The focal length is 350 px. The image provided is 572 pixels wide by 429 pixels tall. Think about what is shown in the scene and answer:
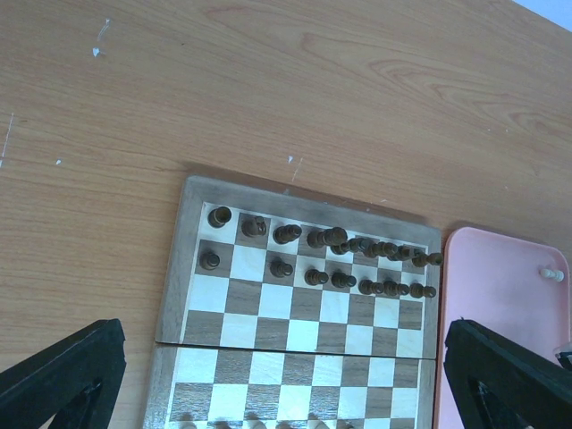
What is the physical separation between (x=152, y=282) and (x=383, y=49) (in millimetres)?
380

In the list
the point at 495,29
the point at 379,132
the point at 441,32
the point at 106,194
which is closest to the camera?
the point at 106,194

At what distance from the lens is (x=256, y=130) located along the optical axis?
360 millimetres

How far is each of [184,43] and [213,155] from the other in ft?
0.379

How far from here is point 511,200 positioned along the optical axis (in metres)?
0.481

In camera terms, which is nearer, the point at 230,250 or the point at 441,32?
the point at 230,250

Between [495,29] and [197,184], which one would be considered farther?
[495,29]

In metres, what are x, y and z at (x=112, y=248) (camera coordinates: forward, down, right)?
(0.299, 0.027, -0.147)

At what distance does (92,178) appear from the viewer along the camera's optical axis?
30.0 centimetres

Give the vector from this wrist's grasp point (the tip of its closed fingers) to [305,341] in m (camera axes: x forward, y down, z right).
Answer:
(0.229, 0.082, 0.020)

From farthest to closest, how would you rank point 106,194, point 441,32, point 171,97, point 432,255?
point 441,32 → point 432,255 → point 171,97 → point 106,194

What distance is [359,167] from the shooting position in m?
0.398

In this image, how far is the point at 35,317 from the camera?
27.4 cm

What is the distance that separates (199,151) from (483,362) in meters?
0.302

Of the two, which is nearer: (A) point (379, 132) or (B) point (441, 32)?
(A) point (379, 132)

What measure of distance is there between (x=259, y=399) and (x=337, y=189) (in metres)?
0.220

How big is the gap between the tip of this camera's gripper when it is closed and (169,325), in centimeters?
21.8

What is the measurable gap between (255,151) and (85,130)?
15.4 cm

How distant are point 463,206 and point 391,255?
0.178m

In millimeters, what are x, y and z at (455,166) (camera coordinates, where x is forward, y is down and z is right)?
(451, -64, 224)

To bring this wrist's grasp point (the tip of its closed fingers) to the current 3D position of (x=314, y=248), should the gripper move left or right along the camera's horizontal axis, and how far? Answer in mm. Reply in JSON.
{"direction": "right", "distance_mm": 30}

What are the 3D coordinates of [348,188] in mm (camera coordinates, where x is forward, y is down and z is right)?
(390, -31, 73)

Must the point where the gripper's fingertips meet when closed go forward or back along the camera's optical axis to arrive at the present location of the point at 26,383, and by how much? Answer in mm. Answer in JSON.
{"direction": "back", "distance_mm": 35}

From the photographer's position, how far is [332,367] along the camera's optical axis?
1.085 ft

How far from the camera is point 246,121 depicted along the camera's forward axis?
35.7 centimetres

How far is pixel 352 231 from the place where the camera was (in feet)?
1.168

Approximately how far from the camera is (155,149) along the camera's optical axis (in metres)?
0.322
